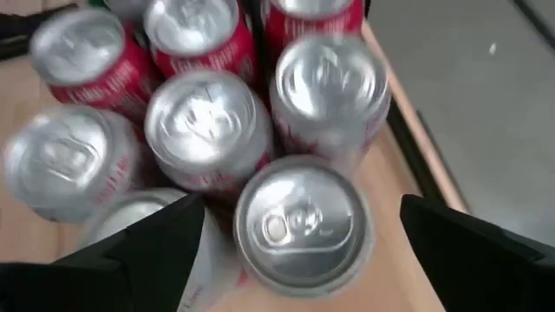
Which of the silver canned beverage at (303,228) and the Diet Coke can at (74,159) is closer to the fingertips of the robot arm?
silver canned beverage
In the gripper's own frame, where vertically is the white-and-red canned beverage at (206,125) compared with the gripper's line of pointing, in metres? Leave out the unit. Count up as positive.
+0.023
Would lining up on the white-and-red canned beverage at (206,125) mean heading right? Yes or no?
no
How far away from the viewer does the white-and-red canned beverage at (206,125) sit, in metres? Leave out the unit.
0.134
